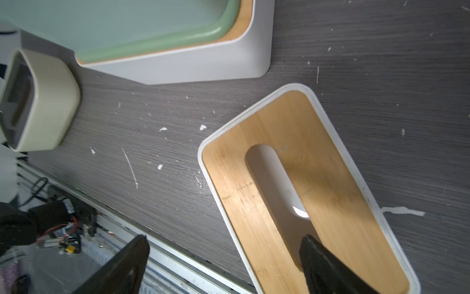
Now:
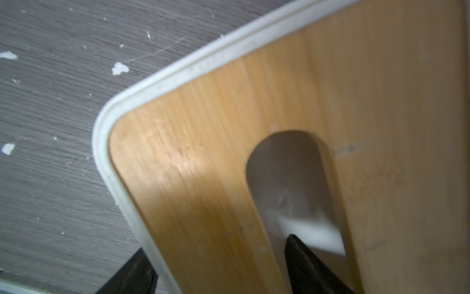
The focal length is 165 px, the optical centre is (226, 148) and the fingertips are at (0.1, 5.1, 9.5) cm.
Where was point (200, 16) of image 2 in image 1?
[234, 99]
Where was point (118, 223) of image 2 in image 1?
[201, 204]
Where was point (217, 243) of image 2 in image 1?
[238, 191]
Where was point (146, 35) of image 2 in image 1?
[212, 112]
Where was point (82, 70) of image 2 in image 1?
[189, 130]
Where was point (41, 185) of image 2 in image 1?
[170, 183]
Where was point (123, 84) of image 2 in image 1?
[204, 133]
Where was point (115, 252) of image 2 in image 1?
[199, 221]
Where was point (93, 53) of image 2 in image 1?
[193, 122]
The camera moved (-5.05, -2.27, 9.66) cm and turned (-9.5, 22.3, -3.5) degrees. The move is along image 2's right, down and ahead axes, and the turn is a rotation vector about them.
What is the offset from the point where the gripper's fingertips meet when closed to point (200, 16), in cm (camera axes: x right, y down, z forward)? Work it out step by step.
Same point in image 1: (234, 99)
Lens distortion: small
With the camera's turn undone = (234, 99) rotated by (9.5, -22.3, 3.5) degrees = (170, 62)
Shift in y = 62 - 16 = 46 px
Pixels from centre = 62 - 148 = -86 px
Depth = (focal length * move down - pixels from centre * move ahead) / shift = (165 * (-2.27) - (-86) * 9.66) / 46 = (-374.55 - (-830.76)) / 46 = 456.21 / 46 = 9.9 cm
Right of the camera ≈ -1.5 cm
Down from the camera ≈ -7.4 cm
From the fingertips = (right, down, depth) - fingertips = (-1.5, -7.4, 9.9) - (0.1, 5.1, 9.5) = (-1.6, -12.5, 0.4) cm
Is that point where the fingertips would close? no
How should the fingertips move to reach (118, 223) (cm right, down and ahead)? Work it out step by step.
Same point in image 1: (201, 204)
Lens distortion: small
With the camera's turn undone = (201, 204) rotated by (9.5, -22.3, 3.5) degrees = (127, 177)
Shift in y = 177 - 223 = -46 px
Pixels from centre = 177 - 148 = 29 px
Depth = (focal length * move down - pixels from centre * move ahead) / shift = (165 * (-2.27) - 29 * 9.66) / (-46) = (-374.55 - 280.14) / (-46) = -654.69 / (-46) = 14.2 cm
Right of the camera ≈ -9.3 cm
Down from the camera ≈ 6.0 cm
From the fingertips = (right, down, depth) - fingertips = (-9.3, 6.0, 14.2) - (0.1, 5.1, 9.5) = (-9.4, 0.9, 4.7) cm
Is that point where the fingertips would close? no
